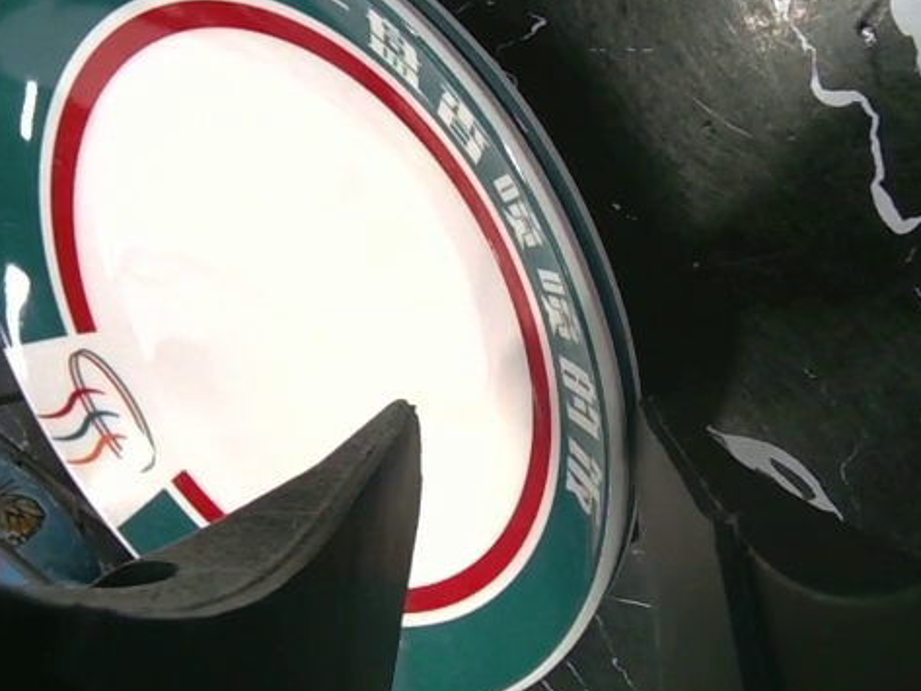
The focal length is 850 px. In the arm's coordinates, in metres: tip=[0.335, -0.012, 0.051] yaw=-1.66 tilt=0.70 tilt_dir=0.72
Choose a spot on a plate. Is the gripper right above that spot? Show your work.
Plate: at (277, 220)
Where the gripper would land: (531, 376)
Gap right in the picture ~ -0.071 m
Gap up in the picture ~ 0.018 m
Picture right, in the arm's axes = (cos(yaw), sin(yaw)) = (cos(-1.66), sin(-1.66)) = (-0.089, -0.996)
Picture up, in the arm's axes = (-sin(yaw), cos(yaw)) = (0.996, -0.089)
Move = gap right * picture right + gap up * picture up = -0.071 * (-0.089, -0.996) + 0.018 * (0.996, -0.089) = (0.024, 0.069) m
New position = tip + move = (0.335, -0.012) + (0.024, 0.069) = (0.359, 0.057) m
Distance to move = sqrt(0.024**2 + 0.069**2) = 0.073 m
Lined up (within 0.02 m)? 0.073 >= 0.02, so no
